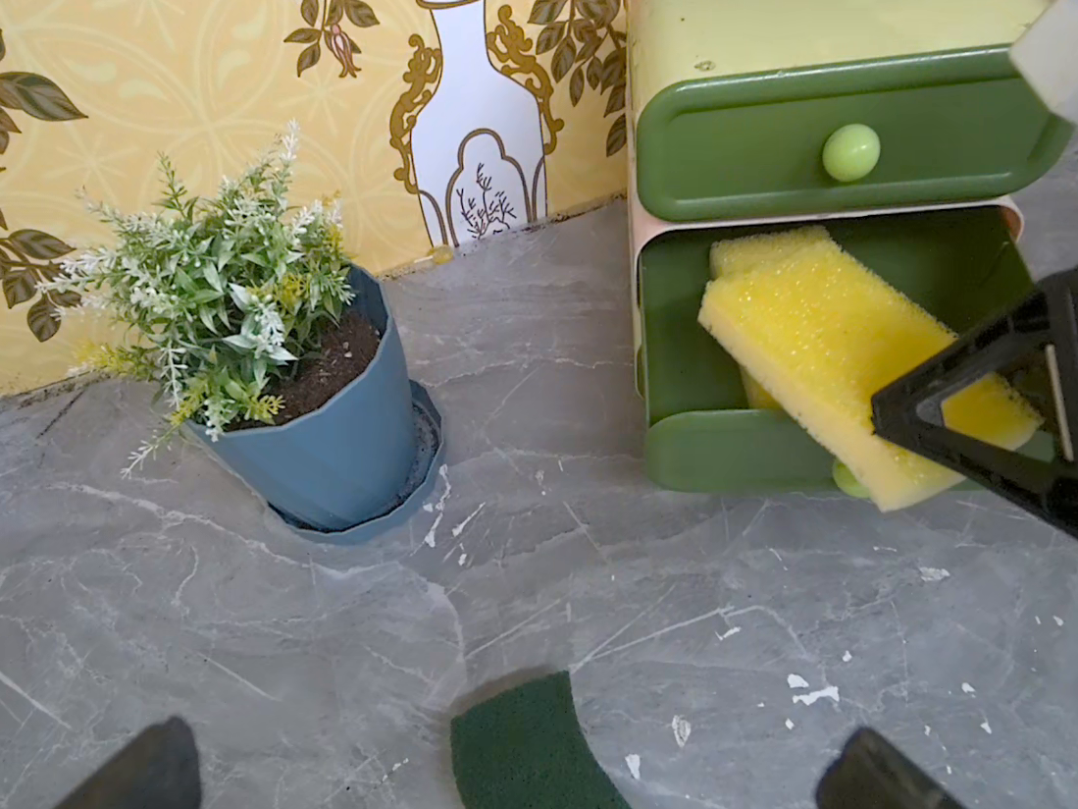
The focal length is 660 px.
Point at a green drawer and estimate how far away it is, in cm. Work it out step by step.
Location: (731, 135)
Endpoints: (842, 63), (858, 207)
Size in the image = sqrt((858 - 842)^2 + (207 - 63)^2) = 145 px
True size ≈ 5.6 cm
Depth = focal length * true size / size in the image = 660 * 5.6 / 145 = 25.5 cm
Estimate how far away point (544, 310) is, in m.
0.558
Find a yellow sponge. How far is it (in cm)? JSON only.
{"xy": [809, 320], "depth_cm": 28.1}
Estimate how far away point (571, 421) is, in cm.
47.8
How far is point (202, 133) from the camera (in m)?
0.520
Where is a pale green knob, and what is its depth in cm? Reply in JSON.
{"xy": [848, 152], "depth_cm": 26.4}
